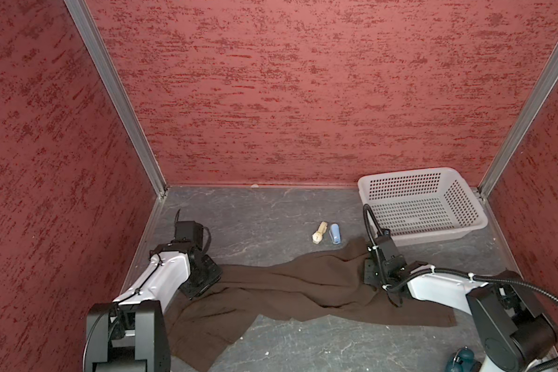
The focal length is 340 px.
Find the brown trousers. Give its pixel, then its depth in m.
(329, 282), 0.964 m
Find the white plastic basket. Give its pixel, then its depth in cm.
(418, 206), 117.9 cm
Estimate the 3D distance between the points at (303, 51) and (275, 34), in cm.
8.2
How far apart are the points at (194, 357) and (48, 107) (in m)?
0.654
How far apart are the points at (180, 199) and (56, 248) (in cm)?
48.0
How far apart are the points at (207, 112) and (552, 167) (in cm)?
100.6
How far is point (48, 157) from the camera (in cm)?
73.3
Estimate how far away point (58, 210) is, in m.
0.760
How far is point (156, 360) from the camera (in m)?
0.459
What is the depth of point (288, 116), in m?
1.039
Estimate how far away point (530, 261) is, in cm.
103.4
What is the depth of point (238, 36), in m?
0.857
